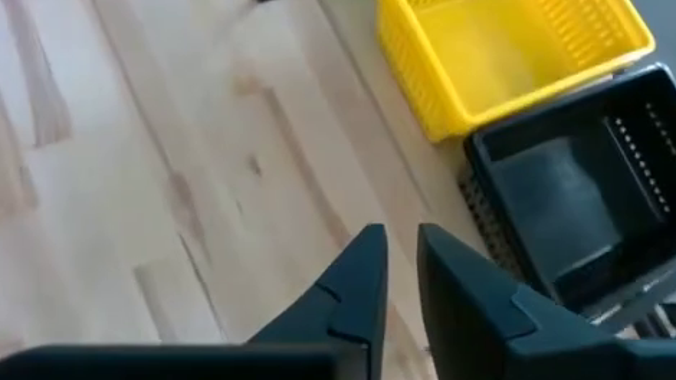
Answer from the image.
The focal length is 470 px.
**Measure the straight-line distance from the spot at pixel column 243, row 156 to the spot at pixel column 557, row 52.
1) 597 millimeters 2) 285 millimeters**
2

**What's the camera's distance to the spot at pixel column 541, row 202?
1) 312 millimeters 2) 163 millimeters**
1

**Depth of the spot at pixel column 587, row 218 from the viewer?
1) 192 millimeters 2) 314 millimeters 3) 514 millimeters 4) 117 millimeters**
2

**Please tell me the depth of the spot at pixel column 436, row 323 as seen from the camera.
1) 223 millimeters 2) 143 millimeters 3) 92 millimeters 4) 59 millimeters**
3

